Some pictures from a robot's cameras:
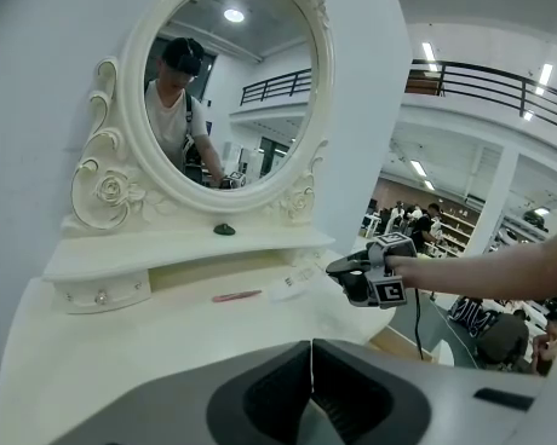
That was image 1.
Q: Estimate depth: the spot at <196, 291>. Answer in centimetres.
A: It's about 36.9cm away.
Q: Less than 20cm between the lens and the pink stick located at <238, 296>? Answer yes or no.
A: no
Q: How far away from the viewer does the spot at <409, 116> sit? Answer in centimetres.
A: I'd say 233.6cm.
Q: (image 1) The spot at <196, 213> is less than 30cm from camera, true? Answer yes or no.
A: no
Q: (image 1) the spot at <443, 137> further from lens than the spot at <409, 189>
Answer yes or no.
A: no
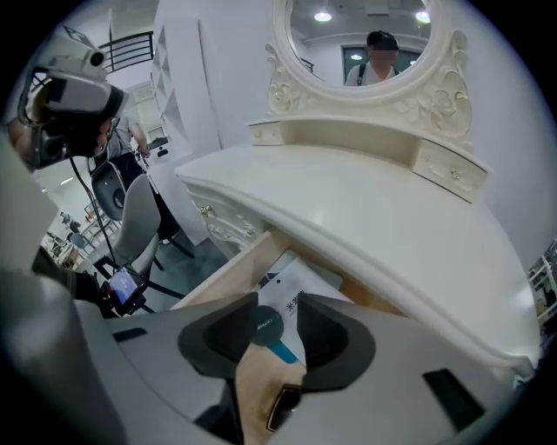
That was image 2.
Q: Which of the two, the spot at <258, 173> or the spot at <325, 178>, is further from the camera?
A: That would be the spot at <258, 173>.
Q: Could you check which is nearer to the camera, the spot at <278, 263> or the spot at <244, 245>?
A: It looks like the spot at <278, 263> is nearer.
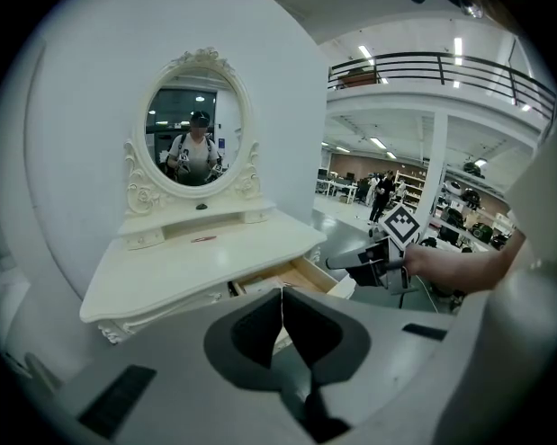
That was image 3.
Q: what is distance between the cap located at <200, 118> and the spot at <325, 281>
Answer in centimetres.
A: Around 89.0cm, point to point.
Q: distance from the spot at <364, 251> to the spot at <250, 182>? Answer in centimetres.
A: Roughly 65.8cm.
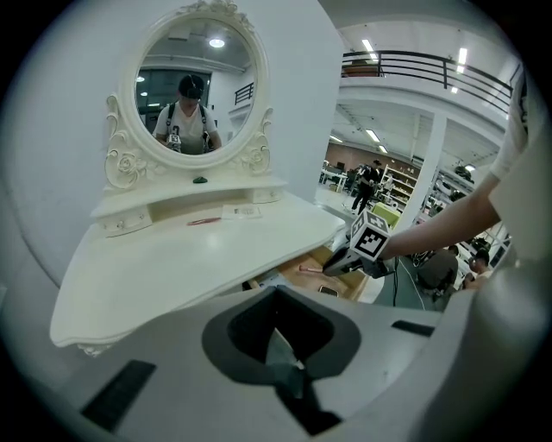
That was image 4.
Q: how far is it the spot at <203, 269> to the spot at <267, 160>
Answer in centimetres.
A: I get 55.1cm.
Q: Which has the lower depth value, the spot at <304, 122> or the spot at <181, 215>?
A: The spot at <181, 215>, I think.
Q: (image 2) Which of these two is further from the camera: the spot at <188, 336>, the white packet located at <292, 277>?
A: The white packet located at <292, 277> is further away.
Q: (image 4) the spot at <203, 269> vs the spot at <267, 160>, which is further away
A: The spot at <267, 160>, by depth.
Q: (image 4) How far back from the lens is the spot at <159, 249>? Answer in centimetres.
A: Close to 26.2cm.
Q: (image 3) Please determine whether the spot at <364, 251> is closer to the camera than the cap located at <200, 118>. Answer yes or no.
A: yes
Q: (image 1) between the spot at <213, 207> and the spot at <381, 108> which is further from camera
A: The spot at <381, 108> is further.
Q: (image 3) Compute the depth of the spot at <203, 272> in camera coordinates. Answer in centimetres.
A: 37.4cm or so.
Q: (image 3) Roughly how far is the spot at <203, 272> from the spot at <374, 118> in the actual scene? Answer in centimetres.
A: Best guess: 434.3cm.
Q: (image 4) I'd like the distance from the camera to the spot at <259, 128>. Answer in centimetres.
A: 49.7cm.
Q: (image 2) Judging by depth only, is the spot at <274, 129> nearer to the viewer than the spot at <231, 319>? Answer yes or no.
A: no
